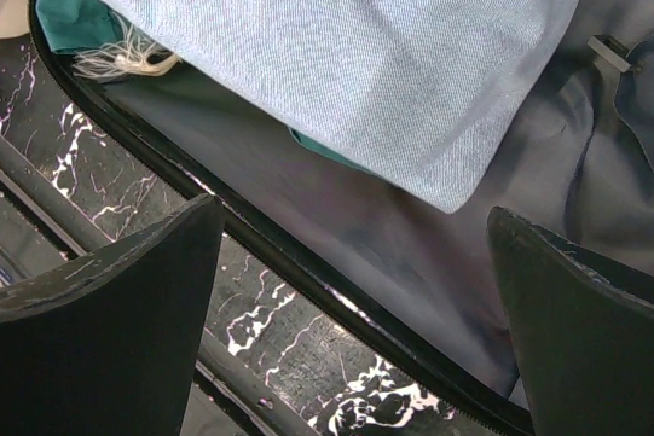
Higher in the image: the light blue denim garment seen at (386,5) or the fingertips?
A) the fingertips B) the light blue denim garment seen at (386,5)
B)
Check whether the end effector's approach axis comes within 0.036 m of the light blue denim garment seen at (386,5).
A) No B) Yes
B)
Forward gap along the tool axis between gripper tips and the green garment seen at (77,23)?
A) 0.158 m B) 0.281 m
A)
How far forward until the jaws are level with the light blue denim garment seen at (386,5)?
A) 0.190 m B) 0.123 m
B)
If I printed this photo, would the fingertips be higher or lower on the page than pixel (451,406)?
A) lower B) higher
B)
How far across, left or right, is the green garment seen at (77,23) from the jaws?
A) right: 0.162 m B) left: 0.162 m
B)
